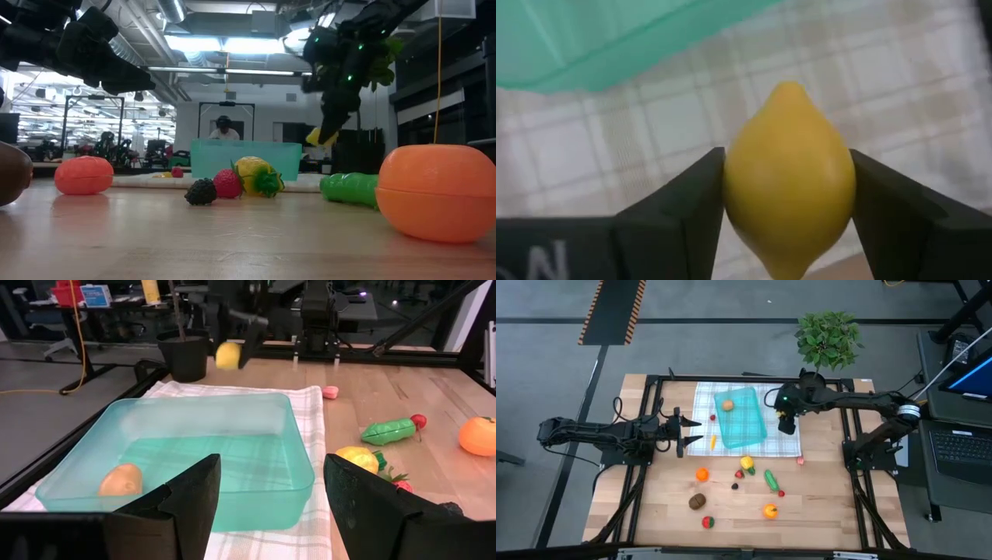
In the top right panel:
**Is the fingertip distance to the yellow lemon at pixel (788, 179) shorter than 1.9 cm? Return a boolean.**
false

